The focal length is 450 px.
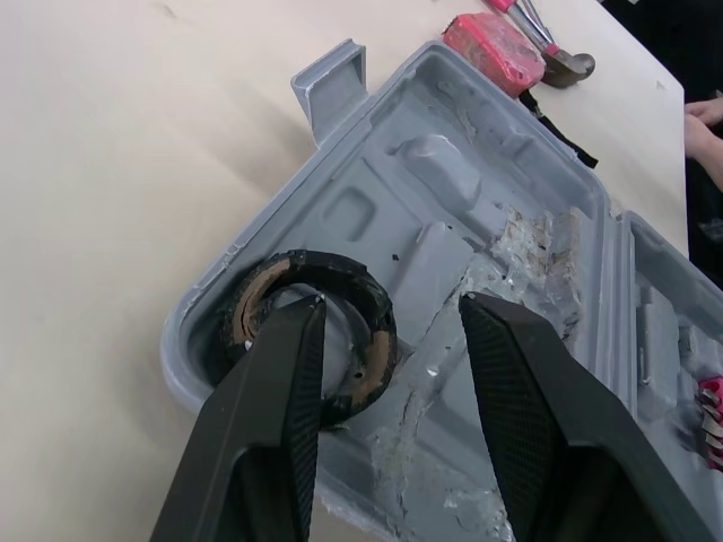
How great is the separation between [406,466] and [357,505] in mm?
19

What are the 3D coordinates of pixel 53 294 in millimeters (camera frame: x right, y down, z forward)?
(-66, 5, 95)

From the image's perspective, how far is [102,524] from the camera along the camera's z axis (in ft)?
0.267

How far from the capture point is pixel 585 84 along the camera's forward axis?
0.318 m

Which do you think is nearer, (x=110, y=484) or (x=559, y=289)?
(x=110, y=484)

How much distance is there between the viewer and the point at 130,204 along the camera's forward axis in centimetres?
11.2

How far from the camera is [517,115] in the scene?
20.8 centimetres

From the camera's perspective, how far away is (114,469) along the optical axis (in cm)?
8.6

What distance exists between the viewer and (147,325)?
0.099 m

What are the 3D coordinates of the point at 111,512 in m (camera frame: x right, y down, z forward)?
(-0.047, 0.045, 0.083)

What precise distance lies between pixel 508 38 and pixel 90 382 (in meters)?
0.268

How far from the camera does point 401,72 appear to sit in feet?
0.560

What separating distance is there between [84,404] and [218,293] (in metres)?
0.034

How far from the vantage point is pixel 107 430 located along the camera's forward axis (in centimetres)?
8.8

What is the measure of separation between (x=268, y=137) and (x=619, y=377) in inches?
5.65

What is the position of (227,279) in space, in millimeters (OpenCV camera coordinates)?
(-30, 2, 103)

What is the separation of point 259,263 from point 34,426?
5.6cm

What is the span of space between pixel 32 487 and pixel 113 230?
2.20 inches

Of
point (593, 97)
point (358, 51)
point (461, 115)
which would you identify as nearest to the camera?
point (358, 51)

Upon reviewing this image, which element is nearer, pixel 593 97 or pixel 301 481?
pixel 301 481

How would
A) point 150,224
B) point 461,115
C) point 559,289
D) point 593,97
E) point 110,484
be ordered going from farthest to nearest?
1. point 593,97
2. point 461,115
3. point 559,289
4. point 150,224
5. point 110,484

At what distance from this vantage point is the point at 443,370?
12.5 centimetres

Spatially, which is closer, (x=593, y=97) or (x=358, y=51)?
(x=358, y=51)
